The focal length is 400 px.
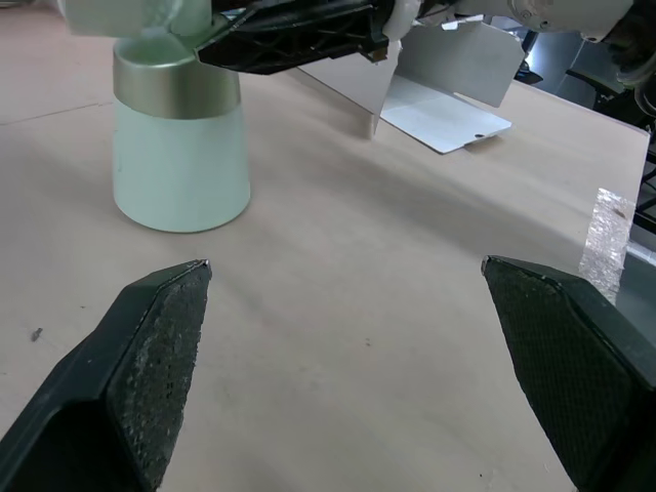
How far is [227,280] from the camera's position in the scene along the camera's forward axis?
0.210 meters

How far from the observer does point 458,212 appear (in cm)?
30.8

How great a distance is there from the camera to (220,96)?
20.3 centimetres

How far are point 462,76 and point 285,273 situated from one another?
398 millimetres

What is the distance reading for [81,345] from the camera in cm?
6.3

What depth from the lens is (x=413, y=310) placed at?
22.0 centimetres

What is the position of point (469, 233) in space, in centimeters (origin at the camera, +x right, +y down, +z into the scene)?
(10.2, -1.2, 29.0)

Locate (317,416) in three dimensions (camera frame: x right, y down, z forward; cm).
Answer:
(-0.5, 6.8, 16.4)

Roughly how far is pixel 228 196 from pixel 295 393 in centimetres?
12.2

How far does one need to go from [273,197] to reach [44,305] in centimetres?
14.3

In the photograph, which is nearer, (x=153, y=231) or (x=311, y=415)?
(x=311, y=415)

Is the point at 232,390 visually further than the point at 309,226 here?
No

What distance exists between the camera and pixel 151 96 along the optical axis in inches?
7.53

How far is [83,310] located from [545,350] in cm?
18.4

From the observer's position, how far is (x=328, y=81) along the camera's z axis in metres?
0.443

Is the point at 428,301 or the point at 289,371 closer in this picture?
the point at 289,371

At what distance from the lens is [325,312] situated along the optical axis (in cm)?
20.7

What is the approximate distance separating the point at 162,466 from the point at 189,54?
0.173 metres

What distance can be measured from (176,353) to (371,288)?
158 mm

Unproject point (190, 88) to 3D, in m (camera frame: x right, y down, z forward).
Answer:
(-0.066, -0.077, 0.191)

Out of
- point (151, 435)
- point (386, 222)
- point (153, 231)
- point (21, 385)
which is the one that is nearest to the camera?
point (151, 435)

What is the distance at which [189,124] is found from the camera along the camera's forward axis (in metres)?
0.202

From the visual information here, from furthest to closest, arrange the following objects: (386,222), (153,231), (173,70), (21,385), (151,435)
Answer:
(386,222) > (153,231) > (173,70) > (21,385) > (151,435)
